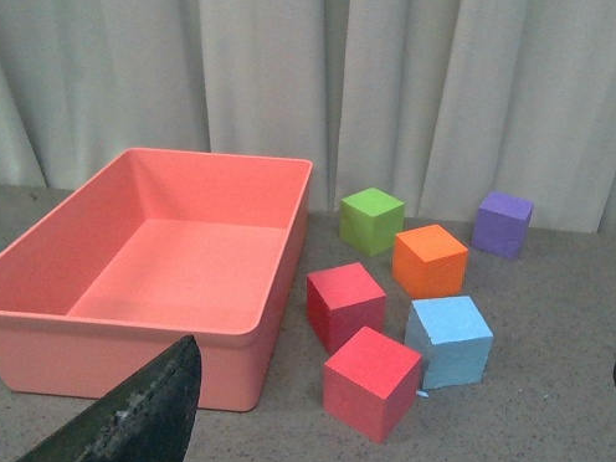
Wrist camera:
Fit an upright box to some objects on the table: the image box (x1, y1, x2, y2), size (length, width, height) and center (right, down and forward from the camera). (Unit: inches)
1. red cube: [323, 327, 421, 443]; [2.5, 2.3, 2.4]; [2.1, 5.3, 16.1] in

